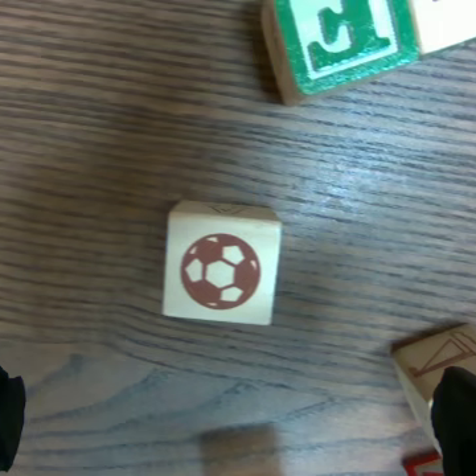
In the eye-in-hand camera, the up/down gap between the gripper's aim and the green-bordered cube located at <340, 40> is 7.0 cm up.
